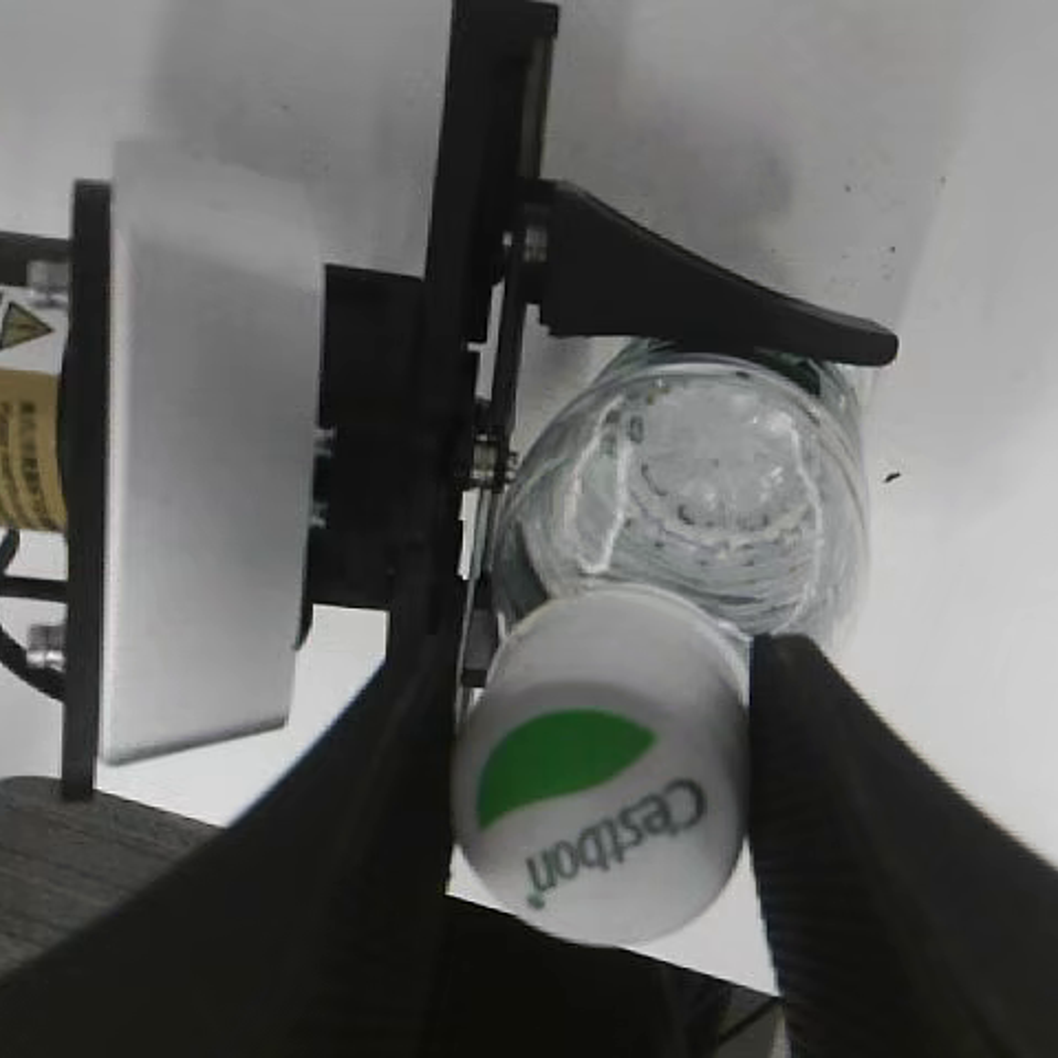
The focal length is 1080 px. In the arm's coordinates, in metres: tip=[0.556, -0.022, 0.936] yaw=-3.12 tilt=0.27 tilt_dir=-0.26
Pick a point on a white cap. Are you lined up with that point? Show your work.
White cap: pixel (602, 799)
Spot straight below the gripper: (608, 715)
Offset right in the image ≈ 0.004 m
Offset up in the image ≈ 0.000 m
Image right, in the arm's axes = (cos(yaw), sin(yaw)) = (cos(-3.12), sin(-3.12)) = (-1.000, -0.022)
Image up, in the arm's axes = (-sin(yaw), cos(yaw)) = (0.022, -1.000)
Move = offset right × image right + offset up × image up = 0.004 × (-1.000, -0.022) + 0.000 × (0.022, -1.000) = (-0.004, 0.000) m
Goal = tip + move = (0.556, -0.022) + (-0.004, 0.000) = (0.552, -0.022) m
Distance to move = √((-0.004)² + 0.000²) = 0.004 m
Lined up (within 0.02 m)? 0.004 < 0.02, so yes
